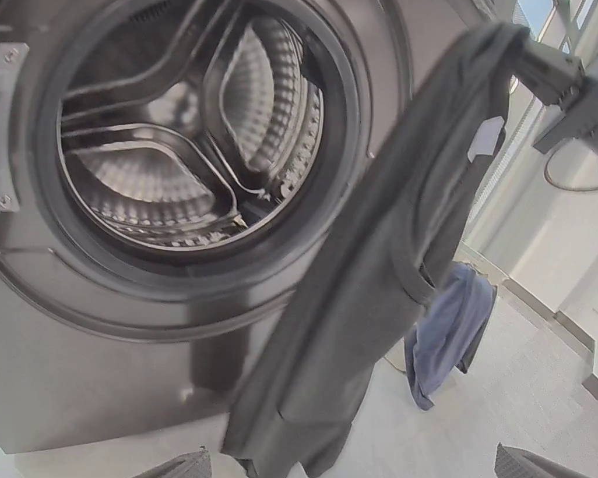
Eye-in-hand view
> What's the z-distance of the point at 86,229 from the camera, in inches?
11.0
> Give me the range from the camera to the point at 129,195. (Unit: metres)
0.520
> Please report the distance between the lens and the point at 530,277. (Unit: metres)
1.880
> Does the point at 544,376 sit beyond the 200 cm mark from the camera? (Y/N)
N
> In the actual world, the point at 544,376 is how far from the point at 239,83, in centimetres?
167.1
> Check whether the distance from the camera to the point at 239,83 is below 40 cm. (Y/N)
N
